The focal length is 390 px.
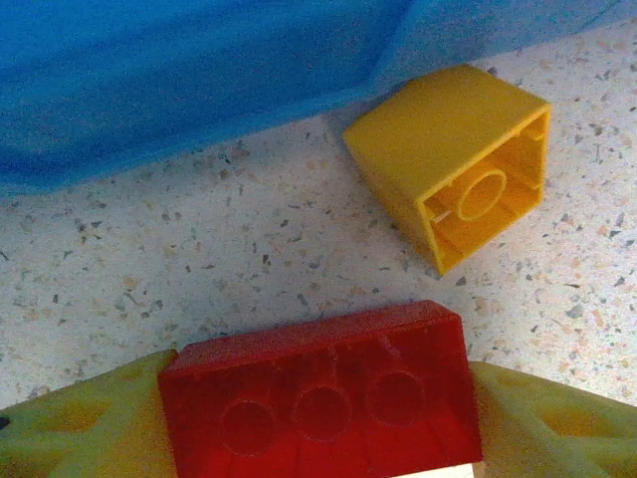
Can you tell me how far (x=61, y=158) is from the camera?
69mm

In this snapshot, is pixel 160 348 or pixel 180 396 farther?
pixel 160 348

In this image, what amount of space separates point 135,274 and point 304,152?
5.5 cm

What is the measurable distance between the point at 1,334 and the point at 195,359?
60 millimetres

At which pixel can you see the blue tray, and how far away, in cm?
[149,80], 5.1 cm

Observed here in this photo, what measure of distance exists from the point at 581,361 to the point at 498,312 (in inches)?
1.07

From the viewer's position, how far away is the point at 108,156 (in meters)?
0.073

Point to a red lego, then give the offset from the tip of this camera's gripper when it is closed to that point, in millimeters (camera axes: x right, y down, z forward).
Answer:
[318,383], offset (-1, -4, -13)

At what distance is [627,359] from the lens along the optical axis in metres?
0.104

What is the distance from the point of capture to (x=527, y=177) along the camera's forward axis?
0.288ft

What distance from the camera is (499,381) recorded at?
0.077 meters

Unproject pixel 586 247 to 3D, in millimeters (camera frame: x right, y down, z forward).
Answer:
(72, 2, 103)

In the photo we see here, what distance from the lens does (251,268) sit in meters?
0.102

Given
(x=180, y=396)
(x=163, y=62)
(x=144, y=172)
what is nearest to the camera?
(x=163, y=62)

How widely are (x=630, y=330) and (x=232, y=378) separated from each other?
0.346ft

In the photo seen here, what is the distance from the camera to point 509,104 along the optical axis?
7.4 centimetres

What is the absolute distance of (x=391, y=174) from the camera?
3.05 inches

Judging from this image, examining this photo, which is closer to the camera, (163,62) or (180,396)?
(163,62)

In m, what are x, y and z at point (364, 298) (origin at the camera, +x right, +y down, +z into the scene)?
(0.012, 0.016, 0.103)
